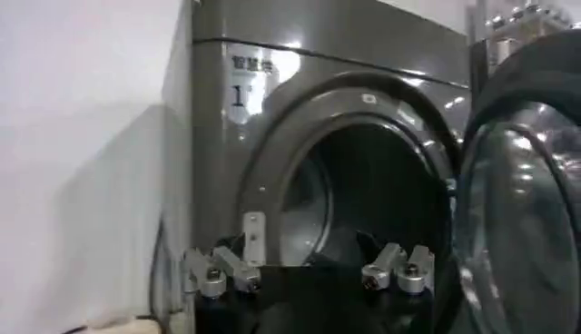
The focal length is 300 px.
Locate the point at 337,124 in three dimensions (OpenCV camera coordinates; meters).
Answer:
(0.086, -0.075, 0.526)

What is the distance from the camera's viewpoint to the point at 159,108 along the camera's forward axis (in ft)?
3.679

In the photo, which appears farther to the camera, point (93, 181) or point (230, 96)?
point (93, 181)

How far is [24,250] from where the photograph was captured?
2.949 ft

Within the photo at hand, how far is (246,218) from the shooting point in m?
0.453

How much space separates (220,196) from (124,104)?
2.716 ft

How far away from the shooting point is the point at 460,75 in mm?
652

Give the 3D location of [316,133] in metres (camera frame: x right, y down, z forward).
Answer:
(0.047, -0.056, 0.506)

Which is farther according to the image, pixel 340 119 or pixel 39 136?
pixel 39 136

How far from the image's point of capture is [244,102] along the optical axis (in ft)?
1.500

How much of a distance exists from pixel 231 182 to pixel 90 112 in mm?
837

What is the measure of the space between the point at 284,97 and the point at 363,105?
161 millimetres

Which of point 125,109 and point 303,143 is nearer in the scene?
point 303,143

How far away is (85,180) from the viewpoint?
0.989 m

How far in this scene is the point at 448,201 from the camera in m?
0.603

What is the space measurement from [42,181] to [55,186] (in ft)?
0.126

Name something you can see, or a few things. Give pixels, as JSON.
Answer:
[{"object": "door", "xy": [522, 200]}, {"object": "dark open drum", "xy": [364, 196]}]

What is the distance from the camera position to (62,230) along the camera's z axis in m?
0.949
